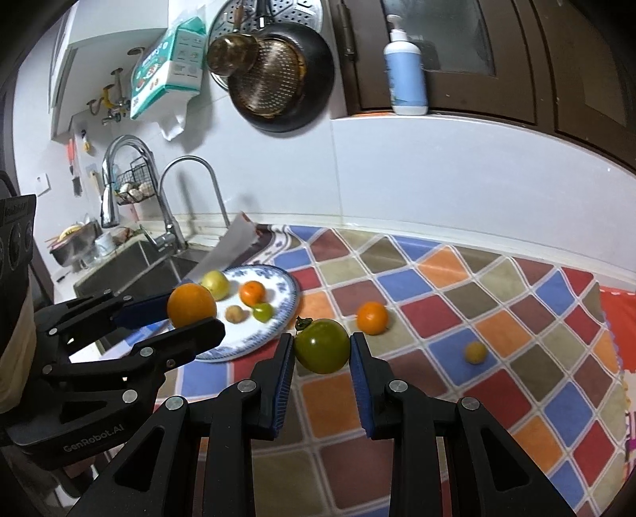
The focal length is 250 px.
Q: A card covers exactly one half of the image, right or left. Which half must it be if the small yellow fruit at pixel [215, 280] is hidden?
A: left
Q: From the camera's view, to catch the small yellow fruit at pixel [215, 280] before it topples sideways into the green fruit at pixel [321, 341], put the support on its right or left side?
A: right
